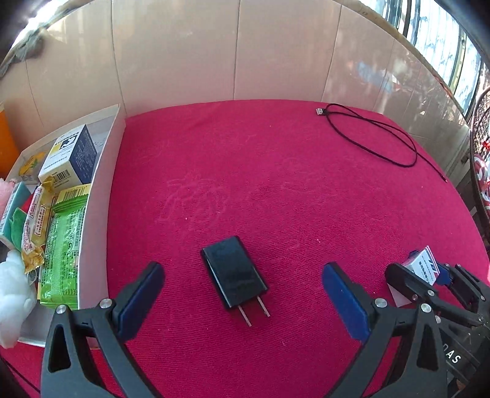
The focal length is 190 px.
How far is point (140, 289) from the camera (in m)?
0.077
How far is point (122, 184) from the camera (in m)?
0.171
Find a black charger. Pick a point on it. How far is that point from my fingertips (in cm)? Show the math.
Where the fingertips would meet: at (242, 256), depth ≈ 13.1 cm
Black charger: at (237, 279), depth ≈ 10.7 cm
Forward = object depth − fingertip depth = 10.7 − 13.1 = -2.4 cm
Right of the fingertips ≈ -0.3 cm
Down from the fingertips ≈ 0.9 cm
Straight-line distance = √(forward² + right² + down²) = √((-2.4)² + (-0.3)² + 0.9²) = 2.6 cm
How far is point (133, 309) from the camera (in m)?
0.067
